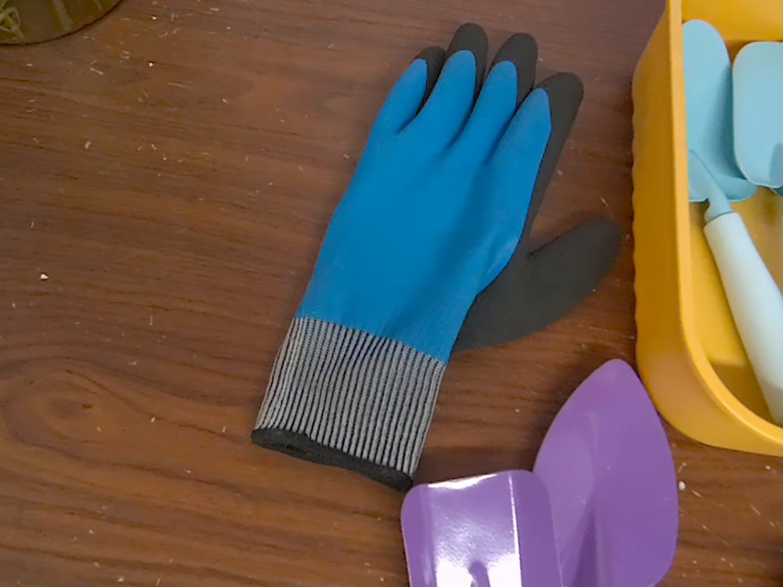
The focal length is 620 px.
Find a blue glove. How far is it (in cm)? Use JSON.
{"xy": [433, 210], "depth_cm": 31.4}
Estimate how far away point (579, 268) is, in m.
0.32
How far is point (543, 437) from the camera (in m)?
0.31
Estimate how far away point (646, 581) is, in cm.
28.8
